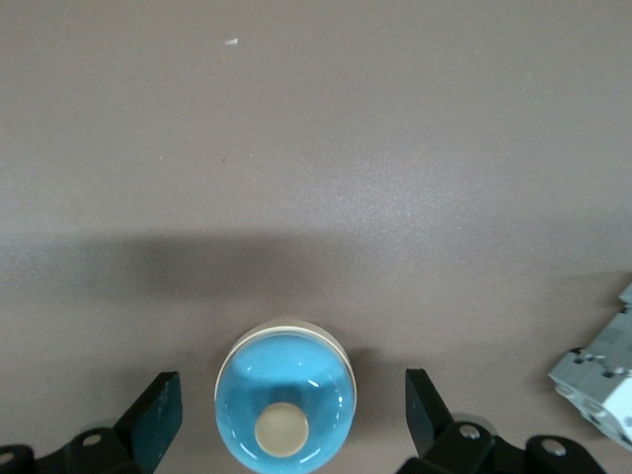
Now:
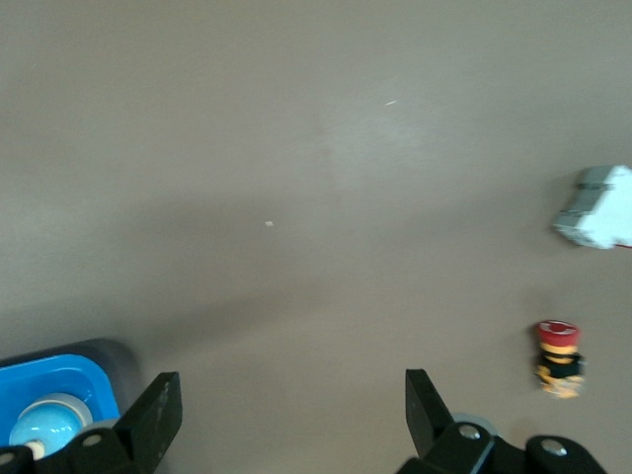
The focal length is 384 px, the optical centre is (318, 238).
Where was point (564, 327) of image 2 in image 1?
out of view
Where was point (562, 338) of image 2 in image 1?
out of view
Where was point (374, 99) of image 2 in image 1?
[201, 25]
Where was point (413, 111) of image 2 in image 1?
[278, 66]
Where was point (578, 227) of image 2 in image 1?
[605, 404]
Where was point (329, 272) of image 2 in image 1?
[23, 361]
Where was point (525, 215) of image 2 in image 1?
[489, 340]
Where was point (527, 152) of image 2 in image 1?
[513, 206]
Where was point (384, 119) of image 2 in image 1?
[213, 70]
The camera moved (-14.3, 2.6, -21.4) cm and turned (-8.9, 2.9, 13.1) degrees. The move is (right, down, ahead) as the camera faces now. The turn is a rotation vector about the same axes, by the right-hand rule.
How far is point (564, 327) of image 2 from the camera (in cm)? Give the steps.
In image 1: out of view, so can't triangulate
Depth ≈ 40.6 cm
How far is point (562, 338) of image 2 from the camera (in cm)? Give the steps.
In image 1: out of view, so can't triangulate
Depth ≈ 39.6 cm
